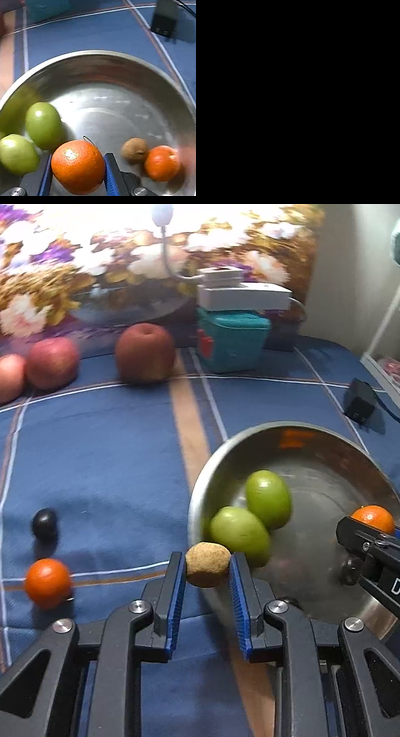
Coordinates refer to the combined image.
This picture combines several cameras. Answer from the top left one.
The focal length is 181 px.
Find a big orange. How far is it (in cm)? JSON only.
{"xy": [78, 166], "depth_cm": 9.6}
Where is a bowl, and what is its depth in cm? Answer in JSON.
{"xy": [135, 63], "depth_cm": 18.7}
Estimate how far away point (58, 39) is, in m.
0.253
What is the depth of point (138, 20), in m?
0.257
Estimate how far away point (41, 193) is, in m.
0.079
